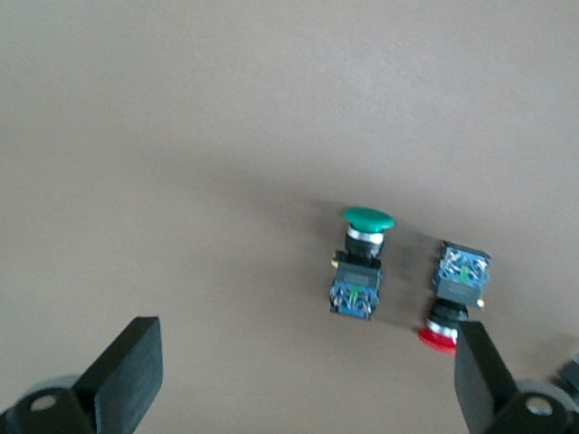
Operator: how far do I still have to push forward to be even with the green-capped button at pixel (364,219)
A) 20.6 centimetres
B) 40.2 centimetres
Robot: A)
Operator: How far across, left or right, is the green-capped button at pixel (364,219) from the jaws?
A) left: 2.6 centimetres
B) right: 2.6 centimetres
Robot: B)
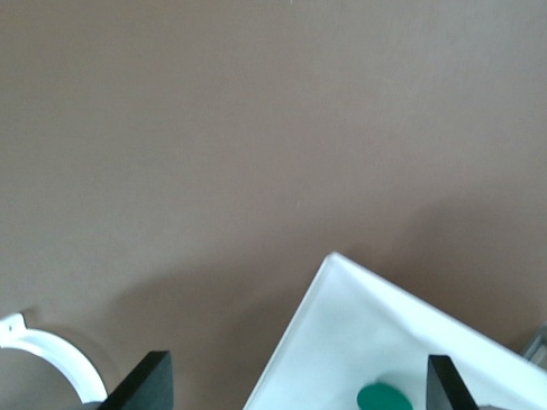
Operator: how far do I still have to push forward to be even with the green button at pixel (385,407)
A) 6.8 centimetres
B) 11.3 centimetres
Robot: B)
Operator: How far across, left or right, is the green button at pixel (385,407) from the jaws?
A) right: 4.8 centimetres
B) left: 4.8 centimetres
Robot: A)
